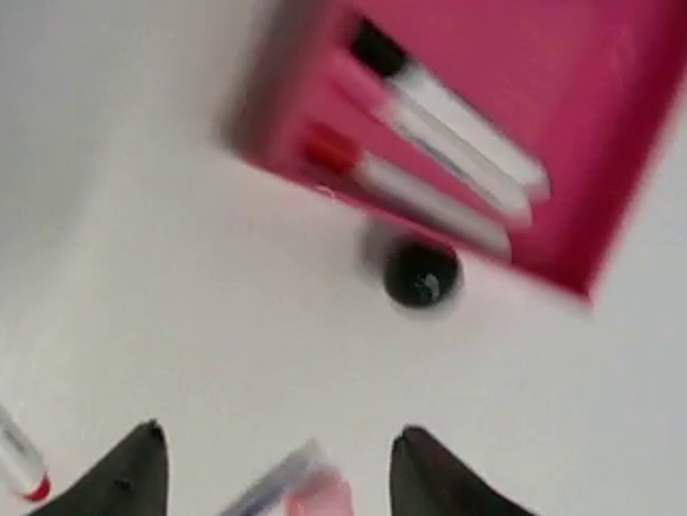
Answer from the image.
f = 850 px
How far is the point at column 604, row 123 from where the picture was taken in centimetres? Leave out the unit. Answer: 38.4
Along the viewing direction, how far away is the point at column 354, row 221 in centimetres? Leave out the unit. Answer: 32.2
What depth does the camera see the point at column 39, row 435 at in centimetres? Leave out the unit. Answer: 26.7
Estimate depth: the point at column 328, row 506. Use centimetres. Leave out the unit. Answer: 34.2
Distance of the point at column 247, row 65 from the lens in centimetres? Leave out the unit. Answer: 28.2
